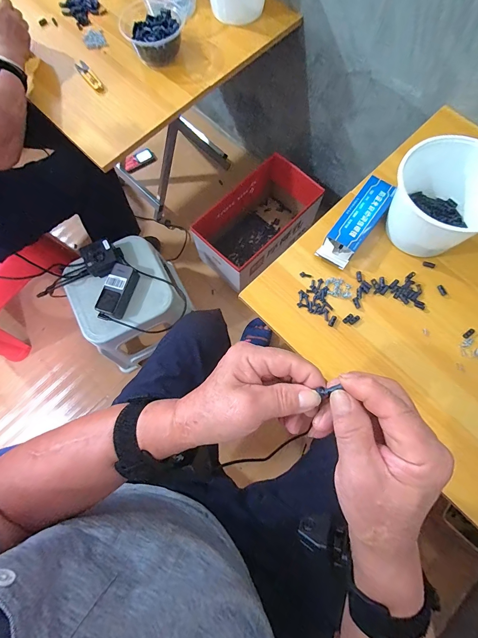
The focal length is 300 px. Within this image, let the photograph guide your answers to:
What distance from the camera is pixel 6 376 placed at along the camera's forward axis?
102.7 centimetres

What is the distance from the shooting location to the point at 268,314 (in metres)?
0.510

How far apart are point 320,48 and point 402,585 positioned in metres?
0.981

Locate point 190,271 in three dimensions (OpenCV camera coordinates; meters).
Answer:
(-0.175, -0.172, 1.091)

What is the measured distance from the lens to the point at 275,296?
51.7 centimetres

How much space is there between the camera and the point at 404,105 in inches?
26.53

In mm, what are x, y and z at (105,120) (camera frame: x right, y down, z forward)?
(-284, -422, 636)

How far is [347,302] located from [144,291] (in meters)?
0.518

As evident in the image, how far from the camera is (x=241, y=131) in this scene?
116.3 centimetres

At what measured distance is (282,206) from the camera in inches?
43.51

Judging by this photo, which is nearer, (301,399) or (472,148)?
(301,399)

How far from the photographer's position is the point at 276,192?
108.0cm

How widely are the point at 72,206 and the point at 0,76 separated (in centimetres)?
27.1

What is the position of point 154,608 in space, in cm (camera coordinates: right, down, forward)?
(-6.2, 21.2, 22.0)

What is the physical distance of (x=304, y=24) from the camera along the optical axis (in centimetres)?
70.9

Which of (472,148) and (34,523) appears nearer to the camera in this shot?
(34,523)

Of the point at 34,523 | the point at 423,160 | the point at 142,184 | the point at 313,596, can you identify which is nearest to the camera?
the point at 34,523

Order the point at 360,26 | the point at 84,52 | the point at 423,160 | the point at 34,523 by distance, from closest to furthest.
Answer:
the point at 34,523
the point at 423,160
the point at 360,26
the point at 84,52

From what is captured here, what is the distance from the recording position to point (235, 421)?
0.223 metres

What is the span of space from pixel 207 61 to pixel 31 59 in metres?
0.411

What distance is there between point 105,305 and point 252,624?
0.664 metres

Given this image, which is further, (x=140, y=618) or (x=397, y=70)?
(x=397, y=70)

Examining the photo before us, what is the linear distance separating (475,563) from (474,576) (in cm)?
3.0
